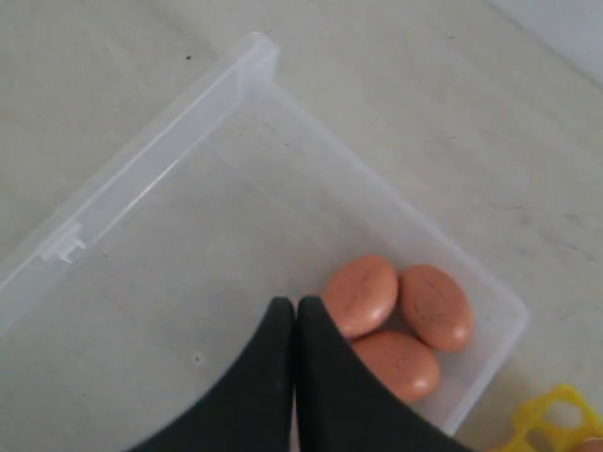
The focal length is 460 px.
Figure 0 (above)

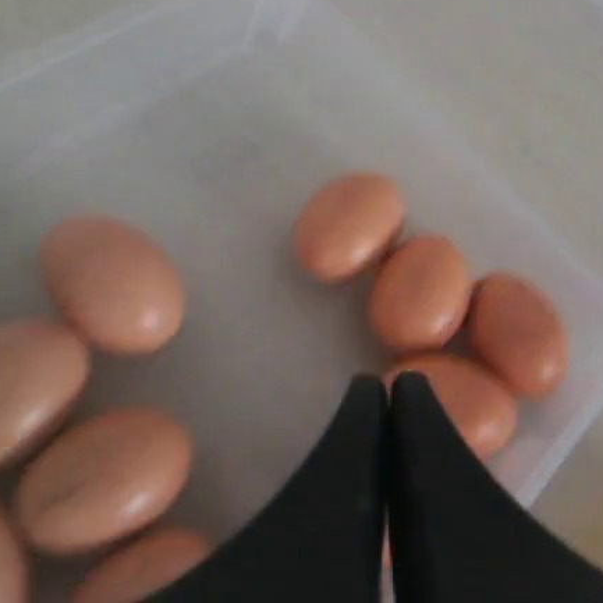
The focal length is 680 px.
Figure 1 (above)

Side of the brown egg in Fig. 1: left.
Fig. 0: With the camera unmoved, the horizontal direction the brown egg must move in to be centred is left.
